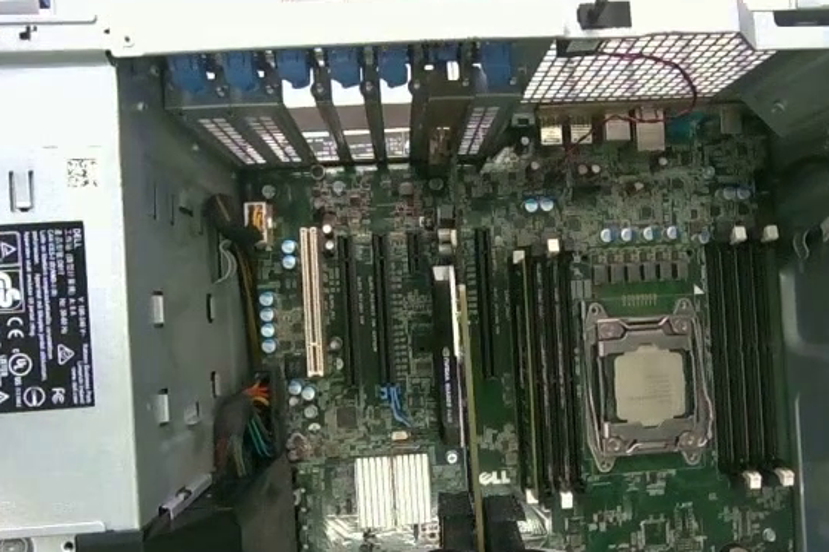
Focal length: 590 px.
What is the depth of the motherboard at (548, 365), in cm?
36.3
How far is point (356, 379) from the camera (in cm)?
34.4
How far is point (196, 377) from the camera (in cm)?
26.6
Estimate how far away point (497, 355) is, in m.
0.356
